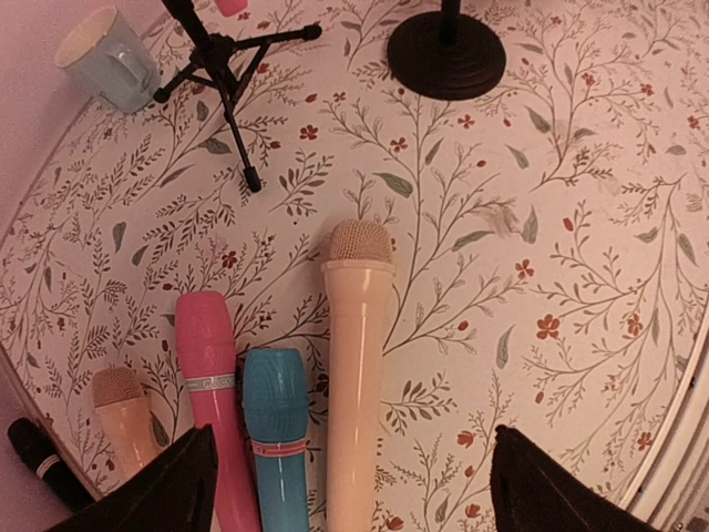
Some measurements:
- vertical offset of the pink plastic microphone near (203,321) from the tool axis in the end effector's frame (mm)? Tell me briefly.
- You'd move 56 mm down.
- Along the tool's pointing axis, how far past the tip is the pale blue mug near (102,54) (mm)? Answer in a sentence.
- In the gripper's forward direction, the gap from the tips to the pale blue mug near (102,54) measures 257 mm.
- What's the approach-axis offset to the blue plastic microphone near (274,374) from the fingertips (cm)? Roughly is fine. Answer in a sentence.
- Measured along the approach axis, the fingertips are short of the blue plastic microphone near (274,374) by 11 cm.
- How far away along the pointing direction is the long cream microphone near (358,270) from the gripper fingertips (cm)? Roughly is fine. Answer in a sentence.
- In the pointing direction, the distance still to close between the jaws and the long cream microphone near (358,270) is 14 cm.
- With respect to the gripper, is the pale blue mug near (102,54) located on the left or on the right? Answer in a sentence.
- Relative to the gripper, the pale blue mug near (102,54) is on the left.
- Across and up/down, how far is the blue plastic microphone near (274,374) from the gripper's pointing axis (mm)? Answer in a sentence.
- The gripper should go 49 mm to the left and 75 mm down.
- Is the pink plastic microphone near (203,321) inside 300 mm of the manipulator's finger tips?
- yes
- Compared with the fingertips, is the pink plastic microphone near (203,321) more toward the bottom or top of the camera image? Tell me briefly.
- The pink plastic microphone near (203,321) is nearer the top of the camera image than the fingertips.
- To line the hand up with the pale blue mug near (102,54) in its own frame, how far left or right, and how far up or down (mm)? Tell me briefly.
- Go 233 mm to the left and 147 mm up.
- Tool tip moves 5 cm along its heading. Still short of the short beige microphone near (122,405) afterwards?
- yes
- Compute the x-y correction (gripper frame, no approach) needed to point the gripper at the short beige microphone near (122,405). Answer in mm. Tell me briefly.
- It's 174 mm to the left and 113 mm down.
